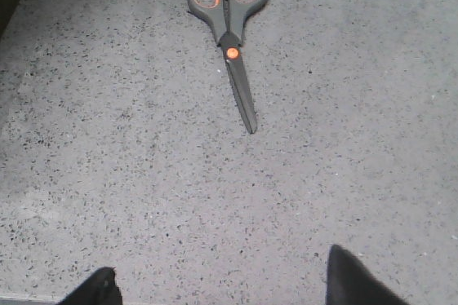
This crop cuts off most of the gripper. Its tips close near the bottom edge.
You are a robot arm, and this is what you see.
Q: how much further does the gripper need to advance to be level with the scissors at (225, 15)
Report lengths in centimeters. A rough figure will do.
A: 30
